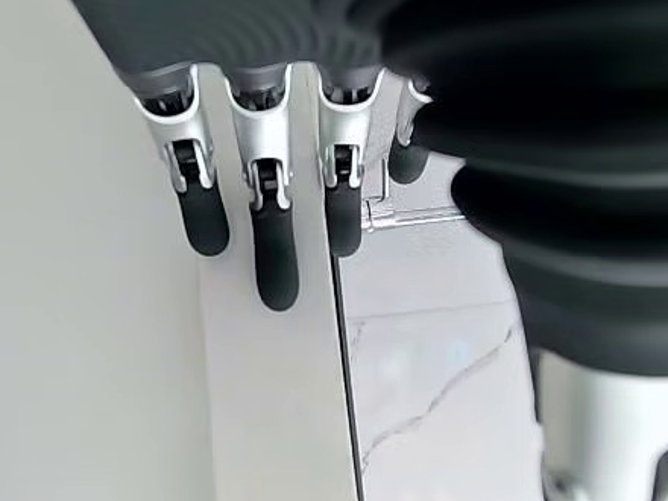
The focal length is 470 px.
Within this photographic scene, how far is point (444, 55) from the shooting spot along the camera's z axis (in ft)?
0.212

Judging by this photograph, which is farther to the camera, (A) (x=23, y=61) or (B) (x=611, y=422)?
(A) (x=23, y=61)

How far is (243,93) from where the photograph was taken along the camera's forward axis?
13.6cm

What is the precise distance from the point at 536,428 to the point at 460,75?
731 millimetres

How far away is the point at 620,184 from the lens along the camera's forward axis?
59mm

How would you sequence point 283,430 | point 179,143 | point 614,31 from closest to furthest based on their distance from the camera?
point 614,31
point 179,143
point 283,430

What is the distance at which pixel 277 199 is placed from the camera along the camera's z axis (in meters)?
0.159

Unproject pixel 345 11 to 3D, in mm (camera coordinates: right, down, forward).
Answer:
(2, -35, 70)

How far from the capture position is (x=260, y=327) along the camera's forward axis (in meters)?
0.184

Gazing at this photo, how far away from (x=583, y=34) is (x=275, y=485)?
177 mm

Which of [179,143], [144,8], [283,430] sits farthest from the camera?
[283,430]

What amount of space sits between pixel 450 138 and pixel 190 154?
104 mm

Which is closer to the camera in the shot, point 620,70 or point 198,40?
point 620,70

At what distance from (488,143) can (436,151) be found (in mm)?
12

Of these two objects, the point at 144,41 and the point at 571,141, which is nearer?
the point at 571,141

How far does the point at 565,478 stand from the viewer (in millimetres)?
95

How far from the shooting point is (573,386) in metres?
0.083

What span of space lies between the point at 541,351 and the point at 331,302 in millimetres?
106

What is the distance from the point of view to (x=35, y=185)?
0.616 ft

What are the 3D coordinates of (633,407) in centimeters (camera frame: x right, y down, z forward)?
(4.9, 2.6, 7.9)

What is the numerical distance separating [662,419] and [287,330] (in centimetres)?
12.7

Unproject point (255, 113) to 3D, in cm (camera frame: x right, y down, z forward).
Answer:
(-2.4, -4.1, 14.3)

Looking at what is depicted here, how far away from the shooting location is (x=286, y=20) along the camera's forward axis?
76 mm
